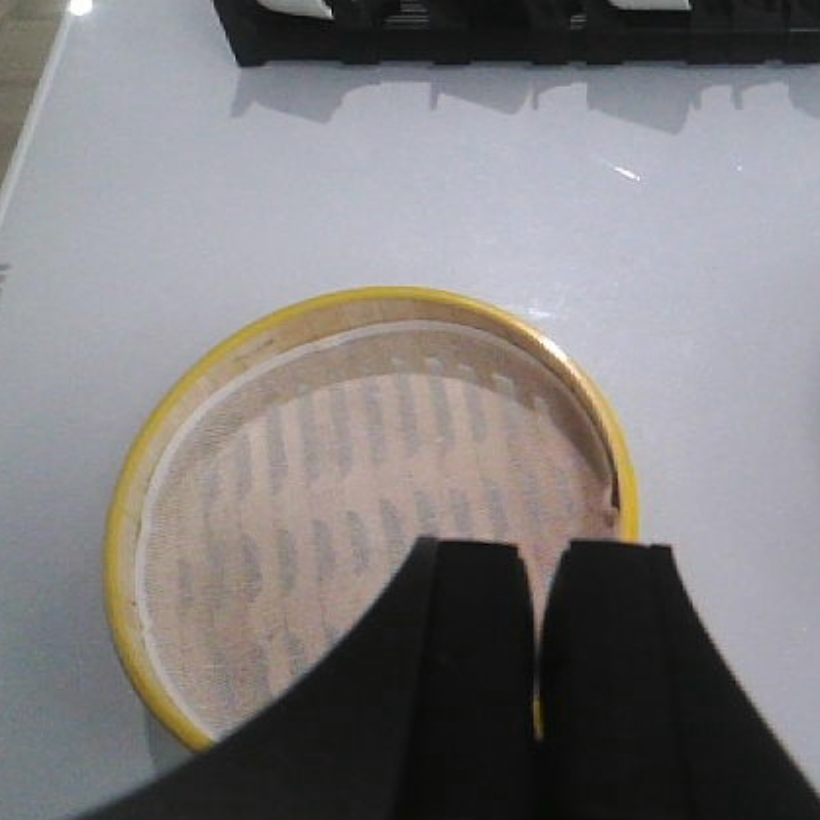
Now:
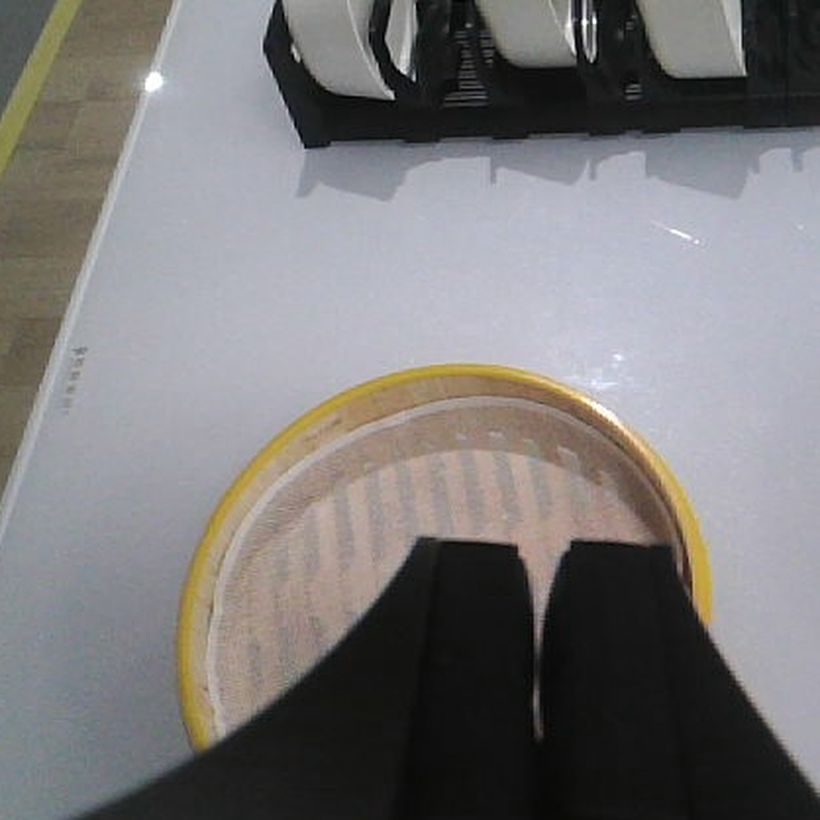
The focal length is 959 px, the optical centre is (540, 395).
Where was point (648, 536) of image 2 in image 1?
[579, 460]
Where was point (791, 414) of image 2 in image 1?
[723, 347]
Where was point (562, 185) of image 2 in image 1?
[503, 114]
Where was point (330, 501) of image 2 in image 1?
[262, 422]
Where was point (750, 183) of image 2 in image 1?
[690, 119]
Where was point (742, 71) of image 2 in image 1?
[686, 5]
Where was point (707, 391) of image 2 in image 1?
[642, 322]
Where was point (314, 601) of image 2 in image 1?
[245, 520]
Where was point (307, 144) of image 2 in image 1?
[241, 62]
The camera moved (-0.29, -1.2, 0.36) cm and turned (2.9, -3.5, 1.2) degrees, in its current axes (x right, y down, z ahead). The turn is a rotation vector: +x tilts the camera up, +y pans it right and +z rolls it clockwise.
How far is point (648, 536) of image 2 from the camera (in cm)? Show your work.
Match in image 1: (579, 460)
Lens distortion: small
Corrected for the turn = (579, 460) rotated by (-2.9, 3.5, -1.2) degrees = (640, 508)
Shift in y = 508 - 536 = -28 px
Pixels from centre = 508 - 395 = 113 px
Depth = (focal length · move down - pixels from centre · move ahead) / shift = (959 · (-1.2) - 113 · 0.36) / (-28) = (-1150.8 - 40.68) / (-28) = -1191.48 / (-28) = 42.6 cm
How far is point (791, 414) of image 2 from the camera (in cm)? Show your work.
Match in image 1: (723, 347)
Lens distortion: small
Corrected for the turn = (723, 347) rotated by (-2.9, 3.5, -1.2) degrees = (784, 391)
Shift in y = 391 - 414 = -23 px
Pixels from centre = 391 - 395 = -4 px
Depth = (focal length · move down - pixels from centre · move ahead) / shift = (959 · (-1.2) - (-4) · 0.36) / (-23) = (-1150.8 - (-1.44)) / (-23) = -1149.36 / (-23) = 50.0 cm
